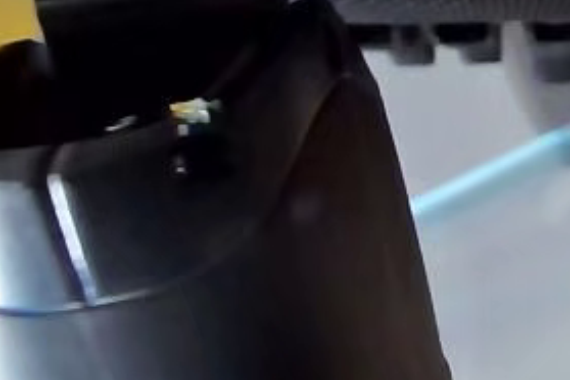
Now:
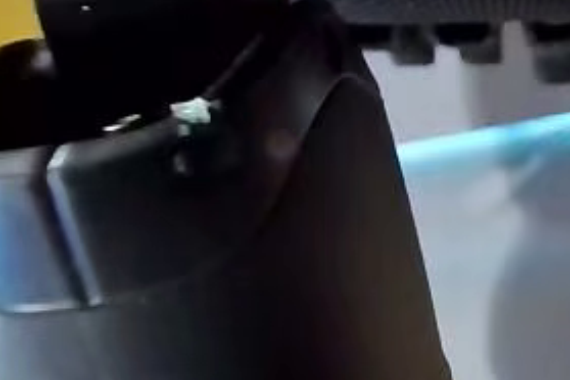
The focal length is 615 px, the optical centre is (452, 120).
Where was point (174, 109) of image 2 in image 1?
on the gripper
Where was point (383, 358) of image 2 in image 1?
on the gripper
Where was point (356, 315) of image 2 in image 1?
on the gripper
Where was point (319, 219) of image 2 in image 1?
on the gripper
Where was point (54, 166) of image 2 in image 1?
on the gripper
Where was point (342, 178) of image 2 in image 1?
on the gripper
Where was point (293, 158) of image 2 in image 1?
on the gripper
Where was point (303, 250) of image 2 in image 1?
on the gripper
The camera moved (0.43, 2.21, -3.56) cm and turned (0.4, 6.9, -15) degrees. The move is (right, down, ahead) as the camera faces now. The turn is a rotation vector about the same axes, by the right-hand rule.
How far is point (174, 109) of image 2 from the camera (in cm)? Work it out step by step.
Same point in image 1: it moves with the camera, so can't triangulate
Depth ≈ 5.1 cm
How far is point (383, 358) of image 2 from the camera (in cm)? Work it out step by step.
Same point in image 1: it moves with the camera, so can't triangulate
Depth ≈ 6.9 cm
